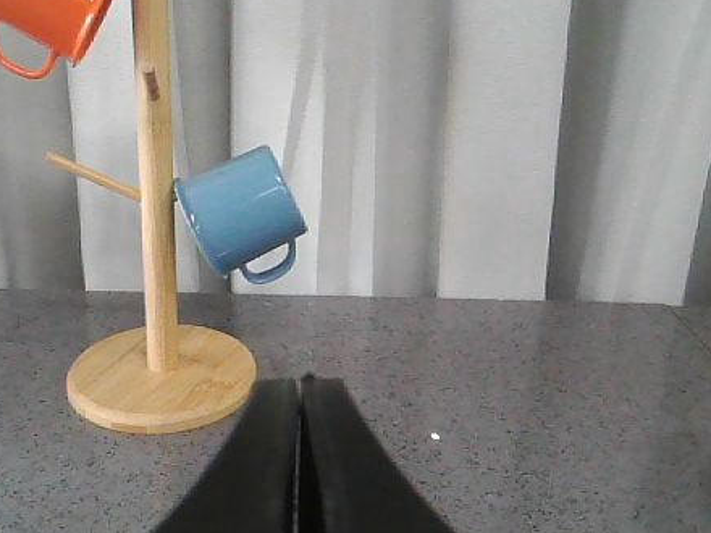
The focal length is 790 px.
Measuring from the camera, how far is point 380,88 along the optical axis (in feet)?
2.129

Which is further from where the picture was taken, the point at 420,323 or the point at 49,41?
the point at 420,323

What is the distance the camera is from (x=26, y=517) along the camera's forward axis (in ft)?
1.402

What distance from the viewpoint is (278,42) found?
614 mm

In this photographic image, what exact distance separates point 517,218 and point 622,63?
0.482 feet

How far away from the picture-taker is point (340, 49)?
0.621 metres

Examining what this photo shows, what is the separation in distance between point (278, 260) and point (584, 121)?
0.282 meters

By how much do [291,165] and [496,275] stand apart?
20.7 centimetres

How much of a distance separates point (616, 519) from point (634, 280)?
30.9 centimetres

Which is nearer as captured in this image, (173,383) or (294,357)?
(173,383)

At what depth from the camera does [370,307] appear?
0.691 metres

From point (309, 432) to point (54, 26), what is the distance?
0.404 metres

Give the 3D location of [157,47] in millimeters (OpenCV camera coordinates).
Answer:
(-116, -128, 457)

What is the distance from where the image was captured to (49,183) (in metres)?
0.686

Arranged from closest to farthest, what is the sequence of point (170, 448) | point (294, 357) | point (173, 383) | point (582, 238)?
point (170, 448) → point (173, 383) → point (294, 357) → point (582, 238)

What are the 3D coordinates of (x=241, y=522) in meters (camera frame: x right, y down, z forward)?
(-0.011, 0.024, 0.076)

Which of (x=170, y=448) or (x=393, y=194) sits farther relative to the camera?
(x=393, y=194)

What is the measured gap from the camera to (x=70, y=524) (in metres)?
0.425

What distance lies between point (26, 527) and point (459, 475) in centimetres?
24.7

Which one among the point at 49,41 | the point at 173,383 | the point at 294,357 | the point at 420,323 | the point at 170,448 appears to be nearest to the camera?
the point at 49,41

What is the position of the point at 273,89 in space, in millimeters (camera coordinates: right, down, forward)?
(-65, -142, 632)

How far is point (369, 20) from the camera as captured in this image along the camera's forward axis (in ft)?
2.045

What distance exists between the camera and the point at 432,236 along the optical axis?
2.336 ft
